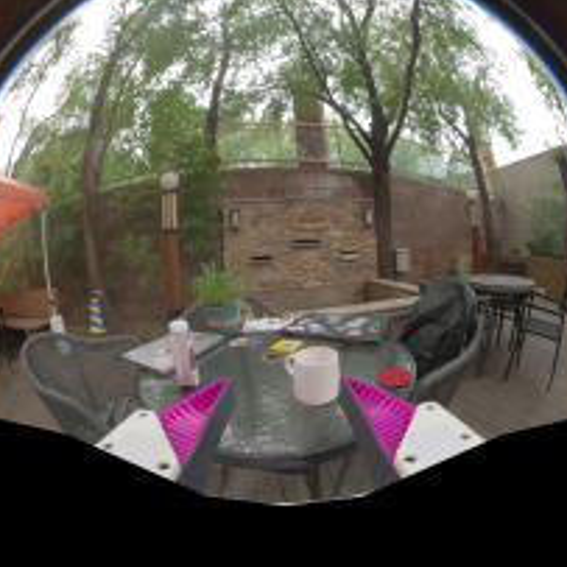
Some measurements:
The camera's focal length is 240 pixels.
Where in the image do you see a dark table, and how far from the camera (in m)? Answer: (266, 414), 0.4 m
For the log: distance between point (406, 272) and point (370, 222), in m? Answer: Straight line: 1.2 m.
